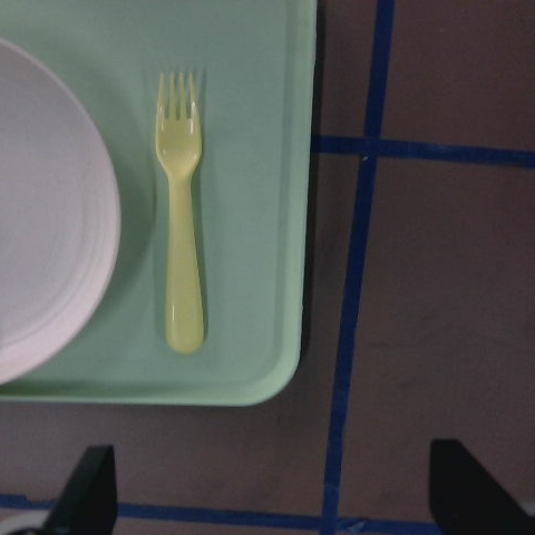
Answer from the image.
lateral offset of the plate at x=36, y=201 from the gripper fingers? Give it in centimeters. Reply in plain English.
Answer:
To be in line with the plate at x=36, y=201, the fingertips should slide 12.4 cm to the left.
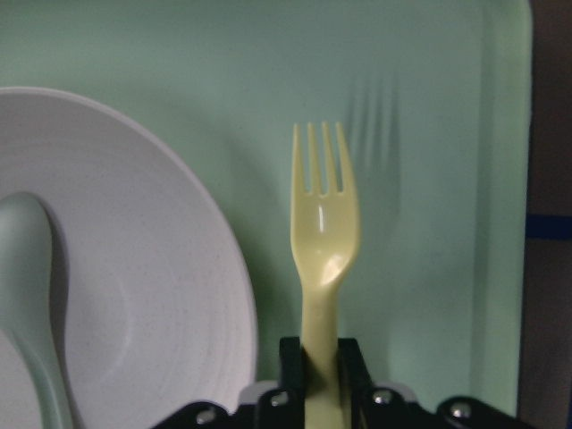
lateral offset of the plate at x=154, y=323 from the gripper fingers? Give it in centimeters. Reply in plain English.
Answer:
To be in line with the plate at x=154, y=323, the fingertips should slide 7.3 cm to the left.
